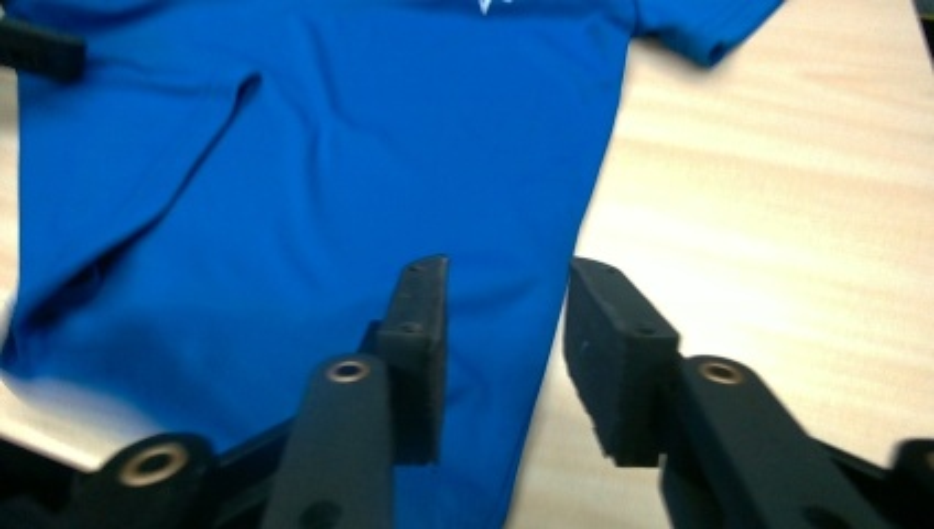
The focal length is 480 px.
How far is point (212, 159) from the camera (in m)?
0.219
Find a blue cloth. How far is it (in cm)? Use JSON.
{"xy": [287, 146], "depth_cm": 22.2}
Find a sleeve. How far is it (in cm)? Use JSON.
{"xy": [701, 27], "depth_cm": 24.4}
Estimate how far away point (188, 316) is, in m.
0.177
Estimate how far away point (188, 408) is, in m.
0.159
